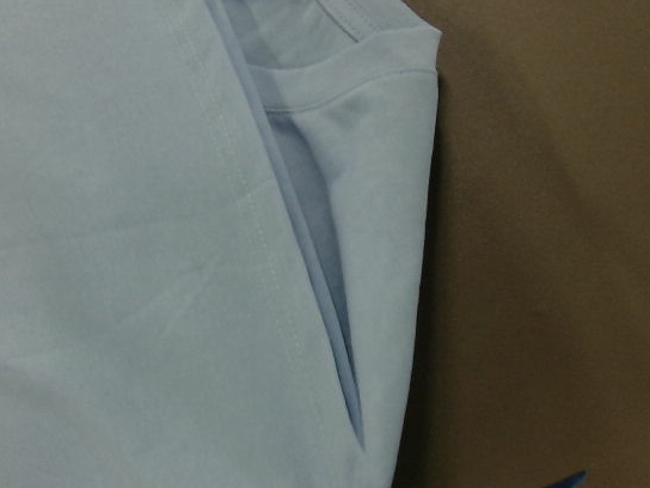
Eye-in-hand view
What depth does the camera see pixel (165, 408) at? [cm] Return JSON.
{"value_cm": 21.4}
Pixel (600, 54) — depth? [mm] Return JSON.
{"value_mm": 201}
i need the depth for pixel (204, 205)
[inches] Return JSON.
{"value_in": 8.9}
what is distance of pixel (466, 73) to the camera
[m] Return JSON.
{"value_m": 0.211}
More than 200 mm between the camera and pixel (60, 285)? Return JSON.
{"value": true}
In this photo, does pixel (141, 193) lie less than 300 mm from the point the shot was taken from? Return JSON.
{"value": true}
